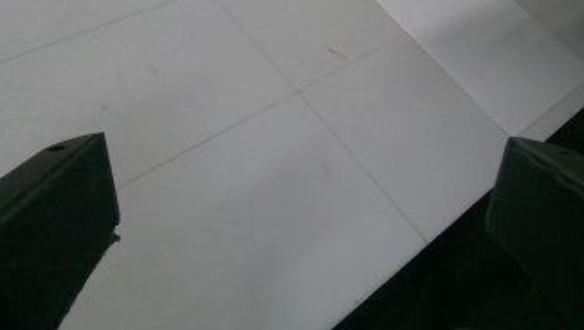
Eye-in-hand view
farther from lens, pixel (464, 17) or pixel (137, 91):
Pixel (464, 17).
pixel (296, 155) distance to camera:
20.6 centimeters.
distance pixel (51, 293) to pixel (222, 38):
19.2 centimeters.
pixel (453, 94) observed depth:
25.2 centimeters.
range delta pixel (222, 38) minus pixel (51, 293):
16.6 centimeters.
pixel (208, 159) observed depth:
19.4 centimeters.
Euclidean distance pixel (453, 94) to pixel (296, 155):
11.6 centimeters.
